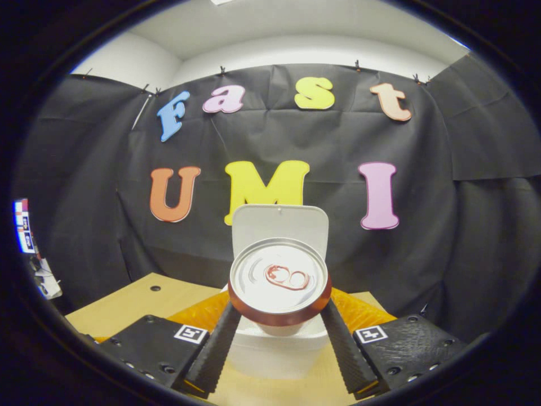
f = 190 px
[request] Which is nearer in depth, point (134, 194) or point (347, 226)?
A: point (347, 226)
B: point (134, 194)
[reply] A
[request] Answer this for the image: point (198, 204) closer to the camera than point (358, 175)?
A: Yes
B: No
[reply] B
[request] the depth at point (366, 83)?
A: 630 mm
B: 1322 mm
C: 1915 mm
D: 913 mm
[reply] A
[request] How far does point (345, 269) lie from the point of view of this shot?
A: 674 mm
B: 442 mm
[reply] A
